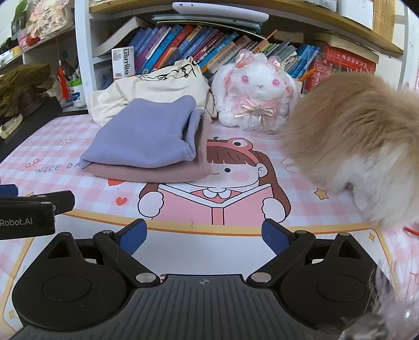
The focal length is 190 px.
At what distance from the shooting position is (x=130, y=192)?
264 millimetres

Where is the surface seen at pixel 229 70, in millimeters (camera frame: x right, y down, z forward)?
(57, -221, 371)

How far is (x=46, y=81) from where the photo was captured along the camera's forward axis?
0.495 metres

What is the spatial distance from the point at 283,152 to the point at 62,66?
0.871 metres

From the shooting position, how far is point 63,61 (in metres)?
0.546

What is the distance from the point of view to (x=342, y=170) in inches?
9.45

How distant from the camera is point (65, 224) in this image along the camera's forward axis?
0.210m

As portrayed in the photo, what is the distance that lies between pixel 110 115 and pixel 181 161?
29.2cm

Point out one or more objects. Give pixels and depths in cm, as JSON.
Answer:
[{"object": "furry animal", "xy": [353, 146], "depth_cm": 21.4}, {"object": "plush rabbit", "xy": [256, 89], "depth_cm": 35.6}]

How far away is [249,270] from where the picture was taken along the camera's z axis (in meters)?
0.180

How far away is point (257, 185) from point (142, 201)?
0.165 meters

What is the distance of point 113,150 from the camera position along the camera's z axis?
0.827 feet

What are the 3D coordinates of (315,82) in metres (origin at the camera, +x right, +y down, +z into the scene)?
(0.306, -0.250, 0.425)

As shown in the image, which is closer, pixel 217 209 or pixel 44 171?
pixel 217 209

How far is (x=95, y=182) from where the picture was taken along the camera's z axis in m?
0.277

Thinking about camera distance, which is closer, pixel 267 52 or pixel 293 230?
pixel 293 230

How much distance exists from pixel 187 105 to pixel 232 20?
0.250 m

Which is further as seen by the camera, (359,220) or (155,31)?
(155,31)
